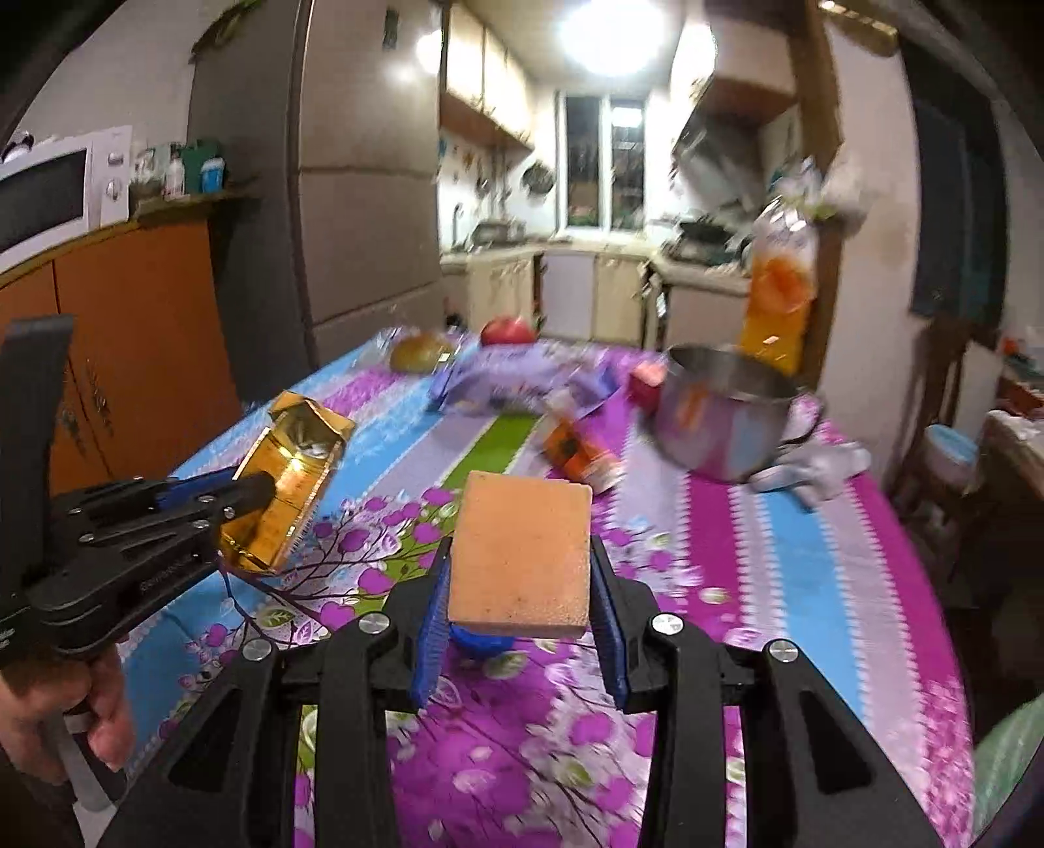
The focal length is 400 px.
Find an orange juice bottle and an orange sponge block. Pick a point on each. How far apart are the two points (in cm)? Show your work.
Orange juice bottle: at (780, 293), depth ≈ 37.6 cm
Orange sponge block: at (522, 516), depth ≈ 11.0 cm
Difference in the image plane ≈ 36.2 cm
Depth difference = 37.6 − 11.0 = 26.6 cm
Straight-line distance = √(difference in the image plane² + depth difference²) = √(36.2² + 26.6²) = 44.9 cm
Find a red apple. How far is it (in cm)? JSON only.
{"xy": [509, 331], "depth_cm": 51.0}
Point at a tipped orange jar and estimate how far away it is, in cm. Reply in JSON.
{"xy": [581, 450], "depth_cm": 31.1}
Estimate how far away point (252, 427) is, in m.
0.41
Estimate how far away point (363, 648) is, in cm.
6.5
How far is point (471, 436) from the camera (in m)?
0.39
